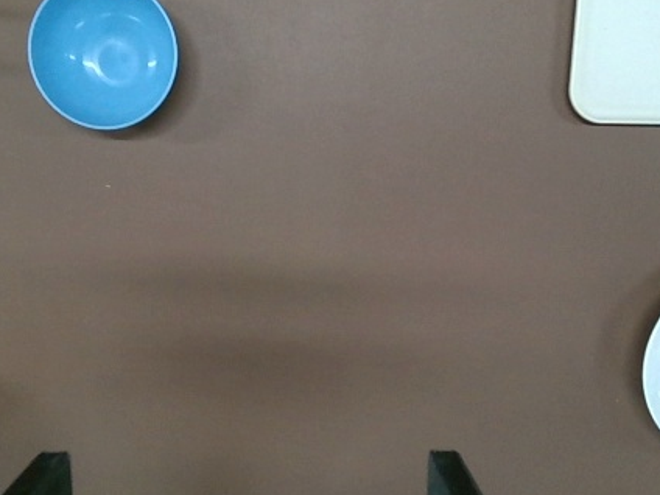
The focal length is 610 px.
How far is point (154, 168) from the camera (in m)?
0.607
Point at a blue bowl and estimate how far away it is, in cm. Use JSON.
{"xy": [103, 42], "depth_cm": 57.1}
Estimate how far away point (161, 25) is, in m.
0.549
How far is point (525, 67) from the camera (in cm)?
58.4
